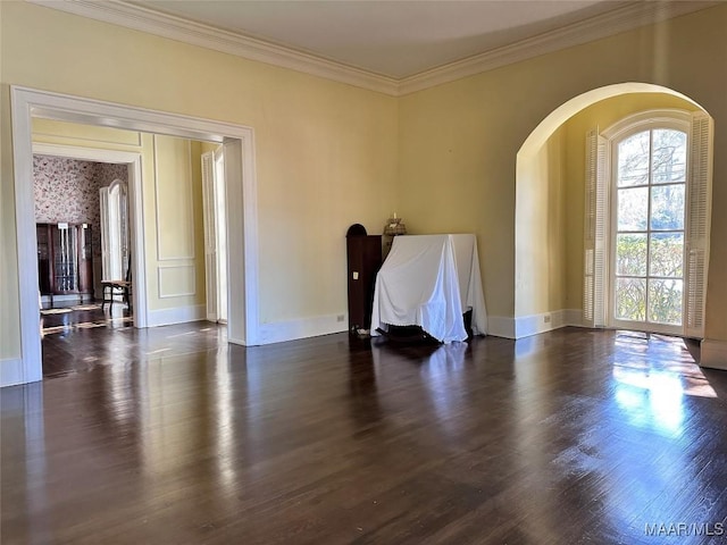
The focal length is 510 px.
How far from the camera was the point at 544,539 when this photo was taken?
1.83 m

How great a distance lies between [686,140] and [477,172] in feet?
7.35

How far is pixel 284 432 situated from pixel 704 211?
193 inches

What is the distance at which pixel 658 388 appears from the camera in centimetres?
368

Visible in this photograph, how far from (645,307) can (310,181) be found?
417 cm

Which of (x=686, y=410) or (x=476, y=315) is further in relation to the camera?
(x=476, y=315)

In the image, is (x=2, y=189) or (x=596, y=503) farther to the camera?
(x=2, y=189)

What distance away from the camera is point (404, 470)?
7.93ft

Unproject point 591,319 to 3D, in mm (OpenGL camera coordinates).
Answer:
(2808, -581, -6309)

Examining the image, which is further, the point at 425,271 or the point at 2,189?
the point at 425,271

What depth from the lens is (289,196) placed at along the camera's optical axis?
5.68 metres

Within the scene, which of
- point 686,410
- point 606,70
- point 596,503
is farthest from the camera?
point 606,70

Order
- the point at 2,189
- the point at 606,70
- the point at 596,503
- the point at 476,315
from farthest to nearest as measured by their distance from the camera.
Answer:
the point at 476,315 > the point at 606,70 > the point at 2,189 > the point at 596,503

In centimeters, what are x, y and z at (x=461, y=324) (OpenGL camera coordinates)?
(106, -56, -550)

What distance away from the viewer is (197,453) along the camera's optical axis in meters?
2.63

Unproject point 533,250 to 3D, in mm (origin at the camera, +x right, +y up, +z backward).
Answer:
(1954, 255, -5887)

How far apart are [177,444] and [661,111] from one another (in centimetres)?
590

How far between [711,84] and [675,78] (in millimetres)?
290

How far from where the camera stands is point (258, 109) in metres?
5.38

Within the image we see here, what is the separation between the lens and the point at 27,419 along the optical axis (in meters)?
3.17

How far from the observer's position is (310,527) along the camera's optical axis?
1938mm

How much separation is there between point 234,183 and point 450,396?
324 centimetres

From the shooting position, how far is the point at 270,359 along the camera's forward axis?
15.7 ft
